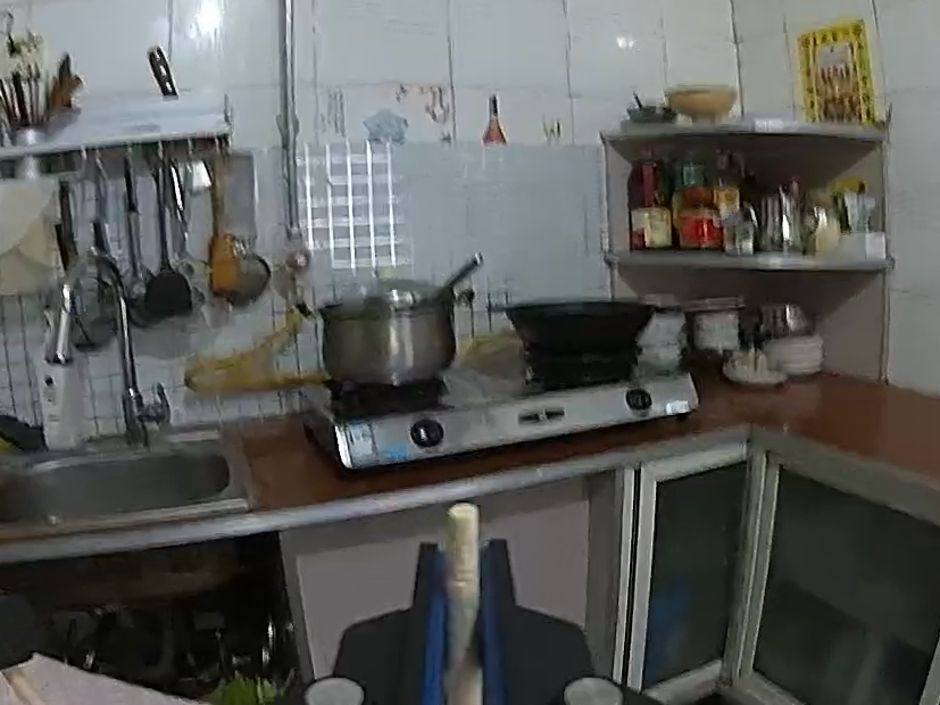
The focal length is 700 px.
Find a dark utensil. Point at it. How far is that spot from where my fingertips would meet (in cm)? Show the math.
Where the fingertips would meet: pixel (463, 572), depth ≈ 12.9 cm
Dark utensil: pixel (559, 326), depth ≈ 136.0 cm
Forward = object depth - fingertip depth = 136.0 - 12.9 = 123.1 cm
Right of the fingertips ≈ 19.9 cm
Down from the fingertips ≈ -14.0 cm
Distance = sqrt(forward^2 + right^2 + down^2) = sqrt(123.1^2 + 19.9^2 + (-14.0)^2) = 125.5 cm
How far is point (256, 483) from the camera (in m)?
1.094
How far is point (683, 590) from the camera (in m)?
1.361
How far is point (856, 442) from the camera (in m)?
1.156
